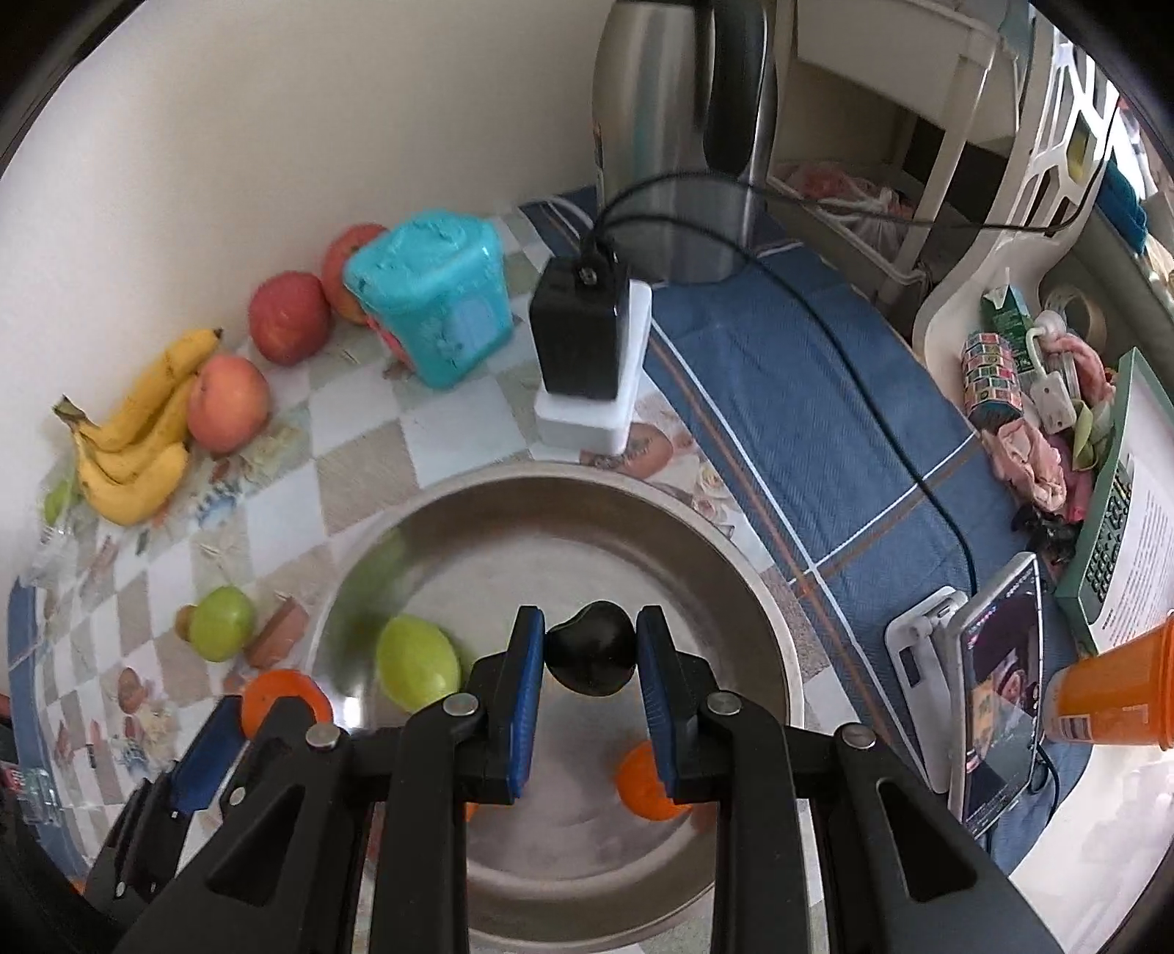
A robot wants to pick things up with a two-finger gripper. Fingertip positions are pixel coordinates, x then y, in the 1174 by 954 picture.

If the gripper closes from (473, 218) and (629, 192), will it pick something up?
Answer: No

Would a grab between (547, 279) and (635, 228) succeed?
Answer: No

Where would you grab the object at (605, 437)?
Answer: [[536, 246], [656, 260]]

